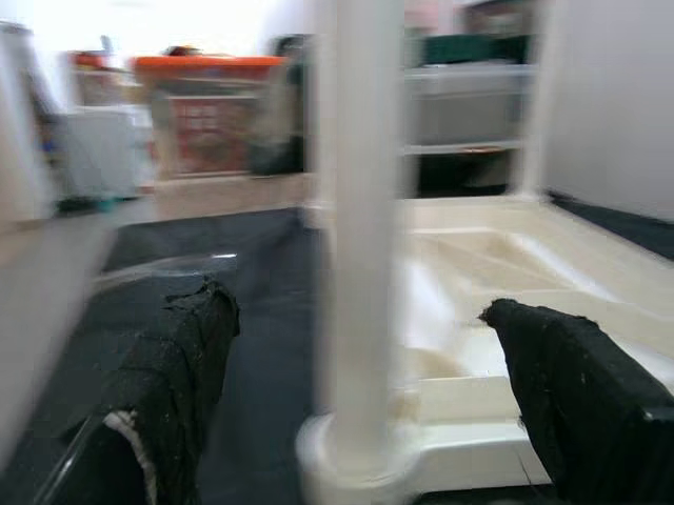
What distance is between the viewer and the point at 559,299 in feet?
1.267

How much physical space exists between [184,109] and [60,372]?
0.799 metres

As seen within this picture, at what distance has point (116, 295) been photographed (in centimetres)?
45.0

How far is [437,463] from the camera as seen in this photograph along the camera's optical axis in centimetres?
21.7

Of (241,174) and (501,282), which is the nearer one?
(501,282)

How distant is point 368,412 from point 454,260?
30.0 centimetres

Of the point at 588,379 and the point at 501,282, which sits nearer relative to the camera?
the point at 588,379

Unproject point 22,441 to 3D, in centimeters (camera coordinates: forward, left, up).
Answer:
(26.9, 20.0, -11.9)

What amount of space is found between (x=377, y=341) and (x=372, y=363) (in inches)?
0.45

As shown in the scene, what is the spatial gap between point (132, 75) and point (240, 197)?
1.173 feet

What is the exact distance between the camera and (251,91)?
1026 mm

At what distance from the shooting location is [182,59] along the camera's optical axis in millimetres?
969

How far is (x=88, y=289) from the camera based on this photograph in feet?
1.522

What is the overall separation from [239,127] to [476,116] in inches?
21.66

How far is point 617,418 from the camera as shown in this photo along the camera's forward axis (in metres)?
0.064

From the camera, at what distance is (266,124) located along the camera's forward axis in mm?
1046

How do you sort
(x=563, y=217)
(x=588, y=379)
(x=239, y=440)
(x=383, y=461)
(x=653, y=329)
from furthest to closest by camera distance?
(x=563, y=217) → (x=653, y=329) → (x=239, y=440) → (x=383, y=461) → (x=588, y=379)

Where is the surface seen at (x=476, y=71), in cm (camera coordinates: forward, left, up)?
(79.9, -24.8, 33.3)

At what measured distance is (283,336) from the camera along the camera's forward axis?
369mm

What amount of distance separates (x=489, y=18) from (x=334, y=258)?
0.964 m

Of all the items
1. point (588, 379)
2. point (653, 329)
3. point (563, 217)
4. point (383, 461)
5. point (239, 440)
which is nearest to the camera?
point (588, 379)

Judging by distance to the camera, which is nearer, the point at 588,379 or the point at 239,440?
the point at 588,379

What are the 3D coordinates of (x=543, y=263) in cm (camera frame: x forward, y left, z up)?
(46.5, -21.7, -1.4)
